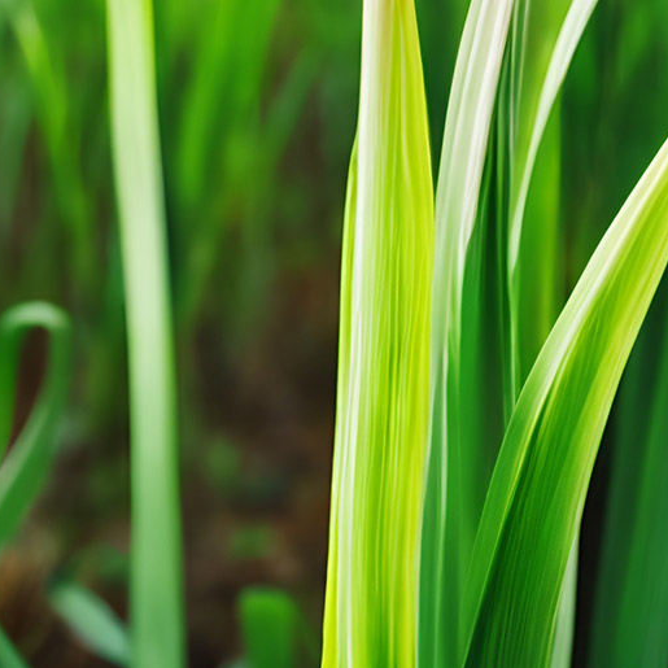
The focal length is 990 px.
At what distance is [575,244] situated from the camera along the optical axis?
1.11 feet

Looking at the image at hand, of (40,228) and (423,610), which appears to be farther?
(40,228)

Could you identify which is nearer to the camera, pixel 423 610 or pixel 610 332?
pixel 610 332

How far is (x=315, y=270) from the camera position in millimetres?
839

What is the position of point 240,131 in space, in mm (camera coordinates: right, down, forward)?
(-57, -123, 594)

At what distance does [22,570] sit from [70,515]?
0.09m

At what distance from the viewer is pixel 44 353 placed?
0.76 metres

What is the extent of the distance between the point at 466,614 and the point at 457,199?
10 cm

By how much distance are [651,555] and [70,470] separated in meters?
0.48

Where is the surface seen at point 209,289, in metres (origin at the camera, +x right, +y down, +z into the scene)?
(-0.09, -0.03, 0.73)

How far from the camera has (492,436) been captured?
253mm

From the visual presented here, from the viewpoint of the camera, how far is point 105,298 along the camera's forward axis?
608 millimetres

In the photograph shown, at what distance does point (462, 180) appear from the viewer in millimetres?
215

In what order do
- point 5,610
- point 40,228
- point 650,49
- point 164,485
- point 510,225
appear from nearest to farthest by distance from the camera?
point 510,225 < point 164,485 < point 650,49 < point 5,610 < point 40,228

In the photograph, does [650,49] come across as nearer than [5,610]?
Yes

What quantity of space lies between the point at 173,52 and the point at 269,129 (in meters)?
0.08

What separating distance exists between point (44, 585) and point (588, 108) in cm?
37

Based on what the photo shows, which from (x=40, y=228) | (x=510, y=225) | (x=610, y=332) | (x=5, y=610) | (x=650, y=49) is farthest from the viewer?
(x=40, y=228)

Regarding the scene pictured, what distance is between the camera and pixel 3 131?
0.76 metres

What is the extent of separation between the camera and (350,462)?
0.72ft

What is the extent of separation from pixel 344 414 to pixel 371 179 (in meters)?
0.06

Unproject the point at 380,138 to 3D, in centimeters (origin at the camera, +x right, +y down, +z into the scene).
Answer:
(1, -4, 20)

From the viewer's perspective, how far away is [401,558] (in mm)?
228
